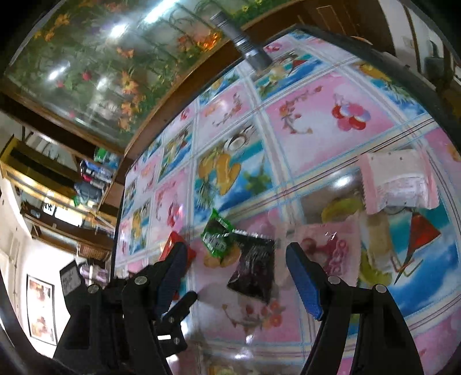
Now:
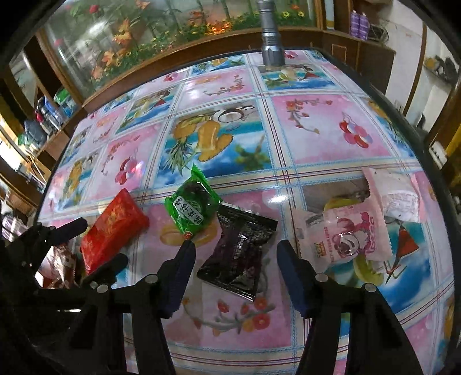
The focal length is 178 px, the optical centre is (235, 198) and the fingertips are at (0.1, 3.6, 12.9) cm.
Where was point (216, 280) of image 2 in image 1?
[242, 290]
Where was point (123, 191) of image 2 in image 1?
[172, 233]
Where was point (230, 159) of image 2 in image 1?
[242, 187]
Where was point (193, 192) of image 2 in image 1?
[214, 227]
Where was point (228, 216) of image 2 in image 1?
[241, 241]
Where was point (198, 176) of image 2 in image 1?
[216, 213]
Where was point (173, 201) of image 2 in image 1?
[203, 236]
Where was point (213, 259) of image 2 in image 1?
[236, 275]
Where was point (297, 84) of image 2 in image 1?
[286, 80]
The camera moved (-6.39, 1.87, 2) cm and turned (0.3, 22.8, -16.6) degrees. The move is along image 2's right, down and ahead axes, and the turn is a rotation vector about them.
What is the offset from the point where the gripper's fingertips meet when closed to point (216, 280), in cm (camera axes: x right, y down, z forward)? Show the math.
In image 1: (242, 290)
Lens distortion: large, but it mostly cancels out here
With the camera's turn undone = (242, 290) rotated by (-0.3, -22.8, 16.6) degrees = (138, 287)
Shift in x = 138 - 216 = -78 px
Pixels from centre = 138 - 235 = -97 px
Depth = (focal length * move right - pixels from centre * move ahead) / shift = (178 * (-6.39) - (-97) * 2) / (-78) = (-1137.42 - (-194)) / (-78) = -943.42 / (-78) = 12.1 cm
Right of the camera ~ -1.4 cm
Down from the camera ~ 6.1 cm
Offset = (right, down, depth) - fingertips = (-1.4, 6.1, 12.1) - (0.1, 3.6, 12.9) = (-1.5, 2.5, -0.8) cm
Would closing now pinch that exact spot? no
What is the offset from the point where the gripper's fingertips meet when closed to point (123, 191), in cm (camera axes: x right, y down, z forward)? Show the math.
In image 1: (172, 233)
Lens distortion: too large to triangulate
Estimated depth ~ 16.6 cm
Right of the camera ~ -12.2 cm
Down from the camera ~ -0.8 cm
Offset = (right, down, depth) - fingertips = (-12.2, -0.8, 16.6) - (0.1, 3.6, 12.9) = (-12.3, -4.4, 3.7) cm
Would closing now pinch that exact spot? no
